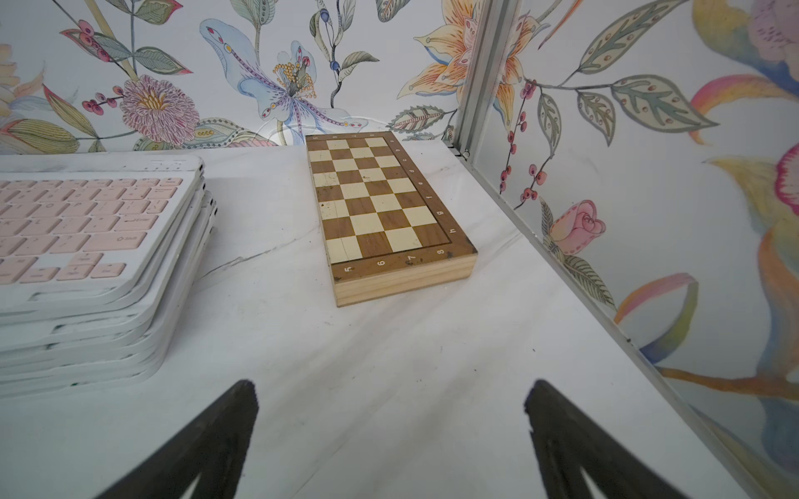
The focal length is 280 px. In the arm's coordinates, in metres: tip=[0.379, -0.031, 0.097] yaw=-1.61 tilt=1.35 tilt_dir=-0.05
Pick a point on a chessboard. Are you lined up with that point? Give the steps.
Chessboard: pixel (380, 203)
Spot straight below the gripper: (379, 474)
Error right in the picture ≈ -0.010 m
Error up in the picture ≈ 0.197 m
Picture right, in the arm's axes = (cos(yaw), sin(yaw)) = (cos(-1.61), sin(-1.61)) = (-0.039, -0.999)
Picture up, in the arm's axes = (-sin(yaw), cos(yaw)) = (0.999, -0.039)
Move = error right × picture right + error up × picture up = -0.010 × (-0.039, -0.999) + 0.197 × (0.999, -0.039) = (0.197, 0.002) m
New position = tip + move = (0.379, -0.031) + (0.197, 0.002) = (0.576, -0.029) m
Distance to move = √(0.197² + 0.002²) = 0.197 m
Lined up (within 0.02 m)? 0.197 ≥ 0.02, so no
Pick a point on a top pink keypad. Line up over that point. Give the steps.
Top pink keypad: pixel (65, 225)
Spot straight below the gripper: (379, 474)
Error right in the picture ≈ -0.216 m
Error up in the picture ≈ 0.103 m
Picture right, in the arm's axes = (cos(yaw), sin(yaw)) = (cos(-1.61), sin(-1.61)) = (-0.039, -0.999)
Picture up, in the arm's axes = (-sin(yaw), cos(yaw)) = (0.999, -0.039)
Move = error right × picture right + error up × picture up = -0.216 × (-0.039, -0.999) + 0.103 × (0.999, -0.039) = (0.111, 0.212) m
New position = tip + move = (0.379, -0.031) + (0.111, 0.212) = (0.490, 0.181) m
Distance to move = √(0.111² + 0.212²) = 0.239 m
Already lined up (within 0.02 m)? 0.239 ≥ 0.02, so no
